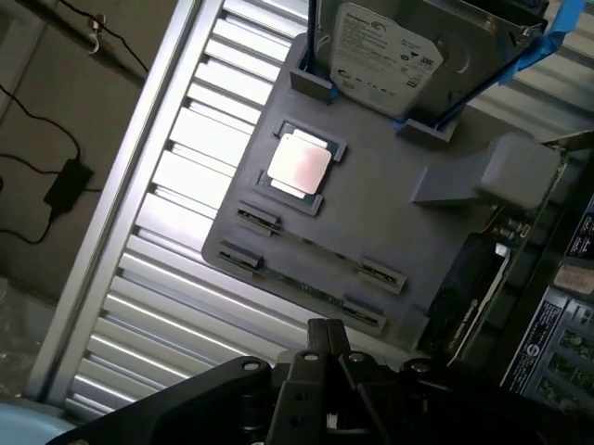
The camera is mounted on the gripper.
Is the breadth of the square processor located at (300, 162) smaller than 30 millimeters? no
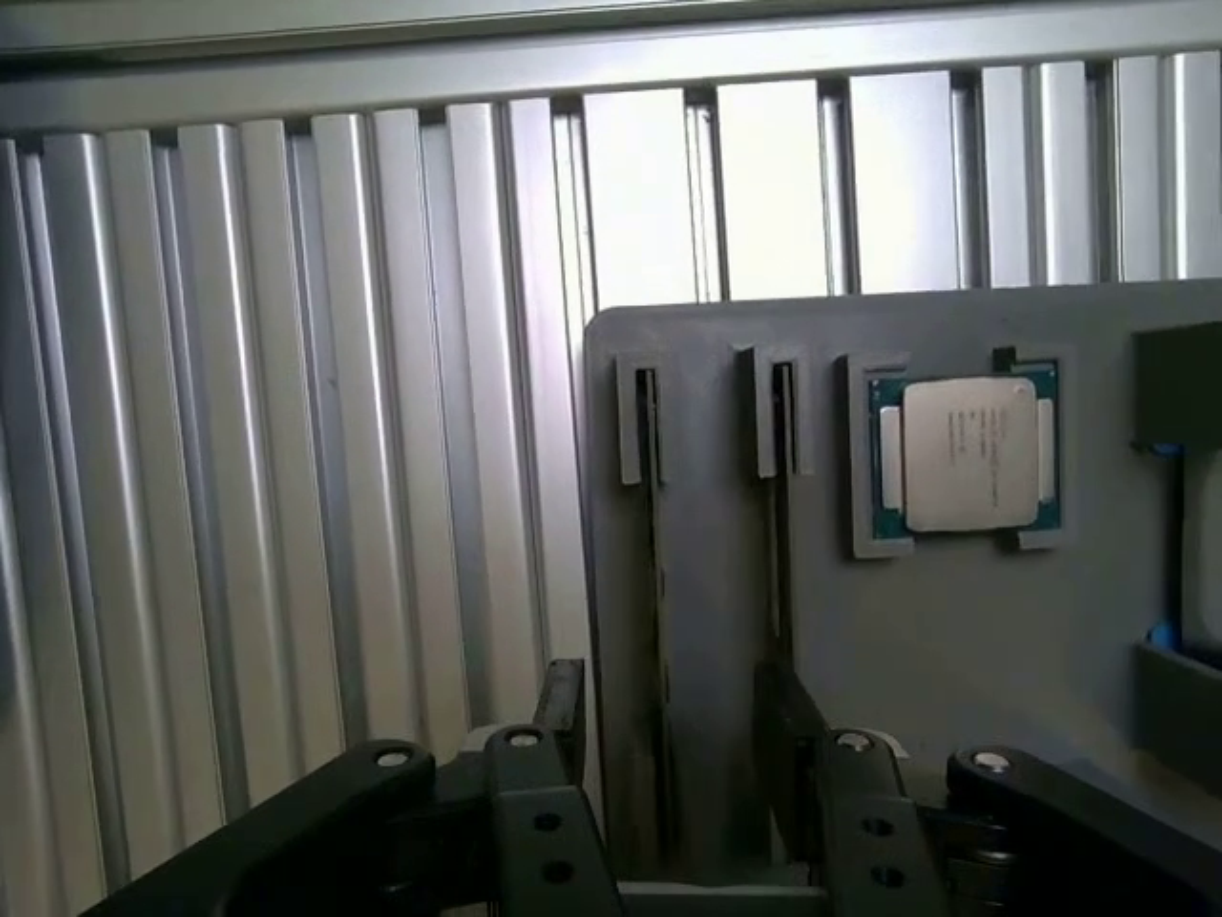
Is the breadth of the processor chip smaller than 70 millimeters? yes
